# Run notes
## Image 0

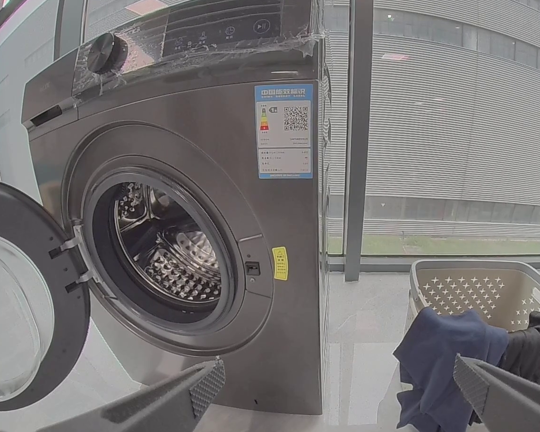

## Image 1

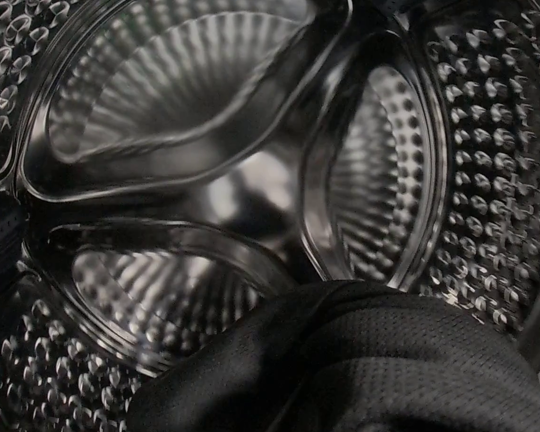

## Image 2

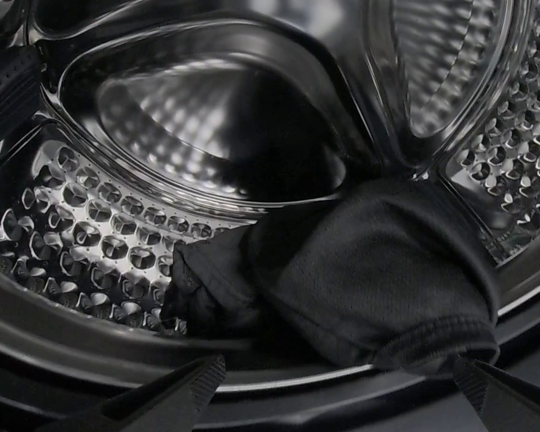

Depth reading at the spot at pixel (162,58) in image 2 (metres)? 0.192
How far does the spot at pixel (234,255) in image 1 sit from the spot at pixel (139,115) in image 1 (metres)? 0.156
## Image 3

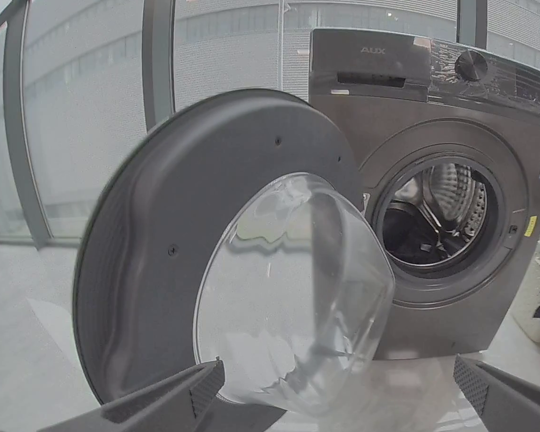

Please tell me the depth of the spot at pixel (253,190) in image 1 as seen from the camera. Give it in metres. 0.226
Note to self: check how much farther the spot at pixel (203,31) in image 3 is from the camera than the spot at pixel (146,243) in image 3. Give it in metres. 0.934
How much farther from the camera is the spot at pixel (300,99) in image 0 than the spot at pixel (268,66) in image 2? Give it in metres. 0.059
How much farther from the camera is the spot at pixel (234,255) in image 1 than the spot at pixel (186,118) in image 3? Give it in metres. 0.074
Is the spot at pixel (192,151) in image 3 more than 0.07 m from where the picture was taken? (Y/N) Y.
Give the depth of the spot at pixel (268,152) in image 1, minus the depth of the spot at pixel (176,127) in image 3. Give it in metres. 0.050
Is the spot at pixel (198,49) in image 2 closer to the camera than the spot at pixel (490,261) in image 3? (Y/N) Y.
